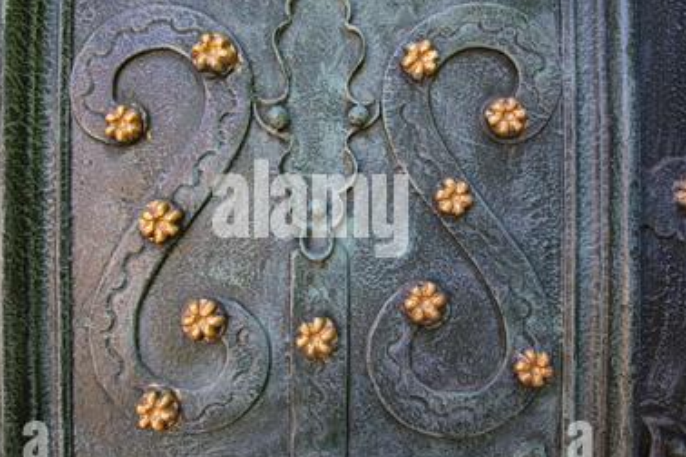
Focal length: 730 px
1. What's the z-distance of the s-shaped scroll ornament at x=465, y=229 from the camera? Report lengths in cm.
58.9 cm
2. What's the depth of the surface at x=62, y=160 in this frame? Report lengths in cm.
58.8 cm
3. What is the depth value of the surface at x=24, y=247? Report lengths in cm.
58.0 cm
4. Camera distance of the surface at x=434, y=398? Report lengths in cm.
58.9 cm
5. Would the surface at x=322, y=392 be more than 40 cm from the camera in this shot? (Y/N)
Y
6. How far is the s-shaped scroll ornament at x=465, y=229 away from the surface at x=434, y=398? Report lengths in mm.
138 mm
